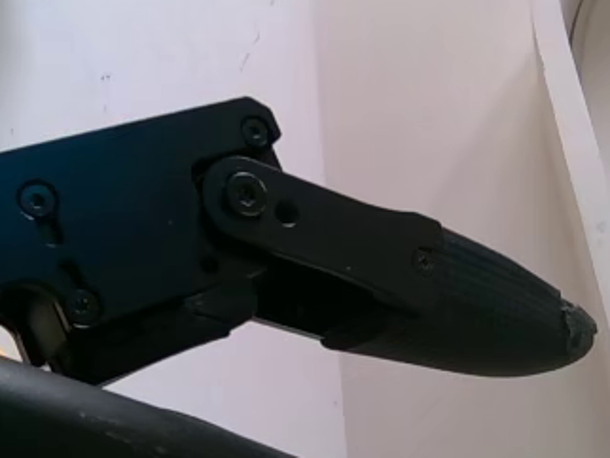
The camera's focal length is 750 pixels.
**Question:** Range to pixel (91, 40)?
**Answer:** Roughly 40.3 centimeters.

**Question:** Give me the depth of pixel (78, 44).
**Answer:** Roughly 38.8 centimeters.

**Question:** Measure pixel (440, 421) to pixel (97, 91), straight line.
**Answer:** Roughly 39.6 centimeters.

